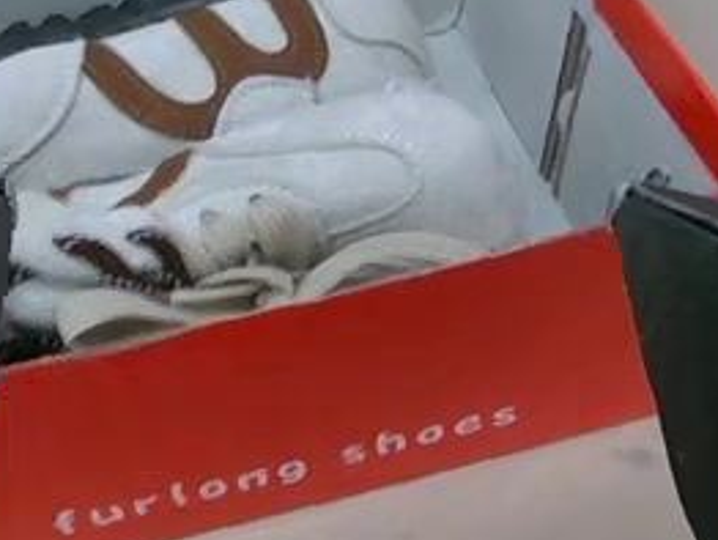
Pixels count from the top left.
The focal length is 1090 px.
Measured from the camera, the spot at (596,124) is 0.260 meters away.
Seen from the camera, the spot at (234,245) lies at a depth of 0.218 meters.
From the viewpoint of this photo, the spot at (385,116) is 0.237 meters away.
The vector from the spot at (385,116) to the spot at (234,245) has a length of 0.046 meters.
